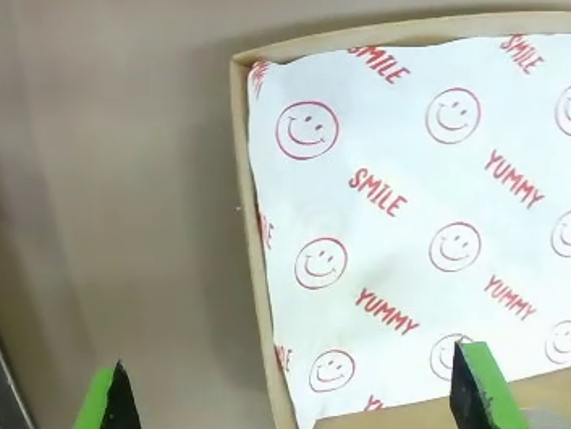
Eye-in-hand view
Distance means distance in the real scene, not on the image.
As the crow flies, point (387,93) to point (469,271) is 2.7 inches.
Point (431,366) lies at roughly 8.0 inches from the camera.
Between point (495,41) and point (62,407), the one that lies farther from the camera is point (62,407).
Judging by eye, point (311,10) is 6.2 inches from the camera.
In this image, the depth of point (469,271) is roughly 7.5 inches.
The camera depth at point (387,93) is 6.5 inches.
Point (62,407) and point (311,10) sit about 6.5 inches from each other.
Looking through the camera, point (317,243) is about 7.2 inches away.
